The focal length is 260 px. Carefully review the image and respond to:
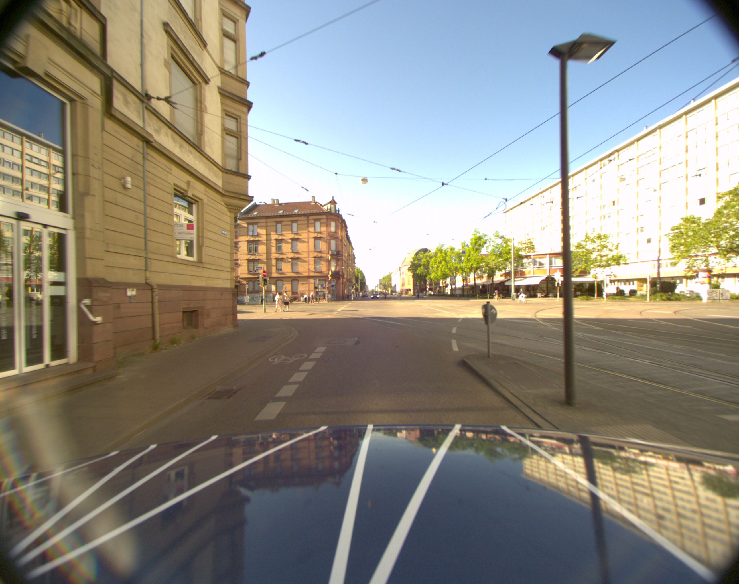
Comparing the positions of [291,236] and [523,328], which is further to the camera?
[291,236]

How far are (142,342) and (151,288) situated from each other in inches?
57.3

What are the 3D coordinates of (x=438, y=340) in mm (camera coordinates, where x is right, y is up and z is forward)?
(2925, -1941, 11176)

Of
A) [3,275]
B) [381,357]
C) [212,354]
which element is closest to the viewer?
[3,275]

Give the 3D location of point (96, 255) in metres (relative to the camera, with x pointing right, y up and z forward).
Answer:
(-4.78, 0.69, 4.52)

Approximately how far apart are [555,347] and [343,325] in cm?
862

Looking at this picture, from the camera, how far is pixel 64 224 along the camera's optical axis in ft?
13.9

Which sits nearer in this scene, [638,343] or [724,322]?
[638,343]

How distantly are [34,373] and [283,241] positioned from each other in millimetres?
48249

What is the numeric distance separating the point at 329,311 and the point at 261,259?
1380 inches

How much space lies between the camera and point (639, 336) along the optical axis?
10.7 metres

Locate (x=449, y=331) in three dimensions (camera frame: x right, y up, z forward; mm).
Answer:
(4102, -1916, 13620)

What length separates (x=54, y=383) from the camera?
3.96 metres

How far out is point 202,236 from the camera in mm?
8996

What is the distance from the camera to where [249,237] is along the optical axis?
50735 millimetres

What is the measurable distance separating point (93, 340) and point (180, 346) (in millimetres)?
3422

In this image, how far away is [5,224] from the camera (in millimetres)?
3537

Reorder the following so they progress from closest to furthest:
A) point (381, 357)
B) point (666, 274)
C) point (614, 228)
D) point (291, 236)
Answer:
point (381, 357) → point (291, 236) → point (666, 274) → point (614, 228)

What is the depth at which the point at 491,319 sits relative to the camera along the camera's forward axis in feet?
62.6

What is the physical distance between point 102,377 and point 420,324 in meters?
15.0

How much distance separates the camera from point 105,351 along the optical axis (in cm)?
458

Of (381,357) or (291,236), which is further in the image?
(291,236)

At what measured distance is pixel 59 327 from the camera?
429cm
